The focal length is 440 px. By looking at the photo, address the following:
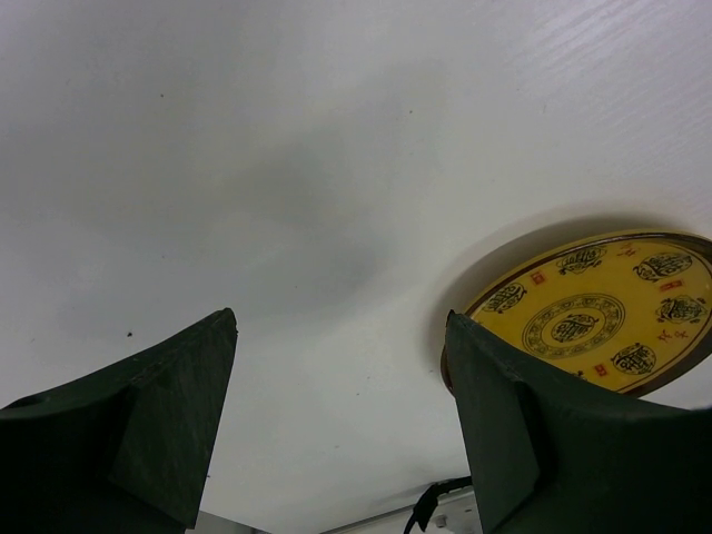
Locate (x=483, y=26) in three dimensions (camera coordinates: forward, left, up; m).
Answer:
(0.137, -0.039, 0.076)

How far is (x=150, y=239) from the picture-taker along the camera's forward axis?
18.7 centimetres

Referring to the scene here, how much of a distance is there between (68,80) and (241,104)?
2.19 inches

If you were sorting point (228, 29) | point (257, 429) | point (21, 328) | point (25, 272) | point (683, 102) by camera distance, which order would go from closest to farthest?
point (228, 29), point (683, 102), point (25, 272), point (21, 328), point (257, 429)

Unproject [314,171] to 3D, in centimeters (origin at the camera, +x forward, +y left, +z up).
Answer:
(16.9, 1.8, 3.7)

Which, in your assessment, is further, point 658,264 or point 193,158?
point 658,264

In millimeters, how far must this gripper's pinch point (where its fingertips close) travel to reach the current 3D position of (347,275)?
60

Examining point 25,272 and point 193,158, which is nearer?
point 193,158

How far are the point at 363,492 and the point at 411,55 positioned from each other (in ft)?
1.187

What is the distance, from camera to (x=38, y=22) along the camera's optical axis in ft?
0.426

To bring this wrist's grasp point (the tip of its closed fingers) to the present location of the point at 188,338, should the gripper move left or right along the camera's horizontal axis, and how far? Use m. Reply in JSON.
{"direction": "left", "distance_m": 0.038}

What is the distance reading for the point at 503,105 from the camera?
0.155m

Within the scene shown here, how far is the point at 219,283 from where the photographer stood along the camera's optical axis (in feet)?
0.676

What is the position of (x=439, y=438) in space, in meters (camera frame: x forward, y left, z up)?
(0.323, -0.059, -0.127)

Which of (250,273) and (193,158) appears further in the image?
(250,273)

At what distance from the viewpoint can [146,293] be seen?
0.681 feet

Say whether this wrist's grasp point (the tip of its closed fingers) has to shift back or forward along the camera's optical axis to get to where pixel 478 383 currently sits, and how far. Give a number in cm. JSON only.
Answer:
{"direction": "back", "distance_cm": 3.9}

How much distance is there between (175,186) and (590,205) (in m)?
0.172

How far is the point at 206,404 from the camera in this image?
11.9 centimetres

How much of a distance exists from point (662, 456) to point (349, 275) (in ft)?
0.538

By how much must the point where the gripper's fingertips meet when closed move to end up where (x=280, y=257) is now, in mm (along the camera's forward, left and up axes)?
(48, 29, 23)

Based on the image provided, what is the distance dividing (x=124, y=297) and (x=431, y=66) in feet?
0.566

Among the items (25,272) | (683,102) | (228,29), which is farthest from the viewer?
(25,272)

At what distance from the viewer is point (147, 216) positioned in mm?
179

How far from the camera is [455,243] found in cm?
19.7

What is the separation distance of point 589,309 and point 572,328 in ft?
0.052

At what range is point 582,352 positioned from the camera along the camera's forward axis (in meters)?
0.252
